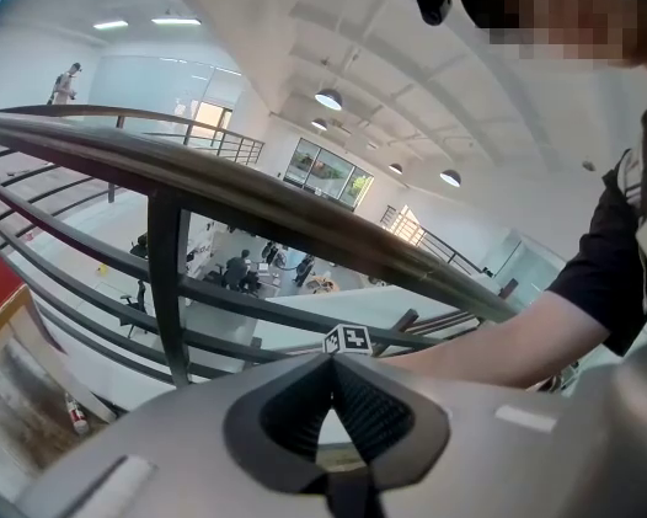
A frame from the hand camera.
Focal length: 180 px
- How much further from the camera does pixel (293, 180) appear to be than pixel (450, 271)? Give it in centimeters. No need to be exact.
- Estimated 691 cm.
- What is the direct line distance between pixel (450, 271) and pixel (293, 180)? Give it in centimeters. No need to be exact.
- I'd say 776 cm.
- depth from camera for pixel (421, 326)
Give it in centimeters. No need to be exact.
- Roughly 266 cm.
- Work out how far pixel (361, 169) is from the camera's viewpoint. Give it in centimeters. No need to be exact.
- Roughly 725 cm from the viewpoint.
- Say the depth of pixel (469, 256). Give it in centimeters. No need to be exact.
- About 391 cm from the camera.
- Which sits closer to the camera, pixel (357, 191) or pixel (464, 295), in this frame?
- The closer one is pixel (464, 295).
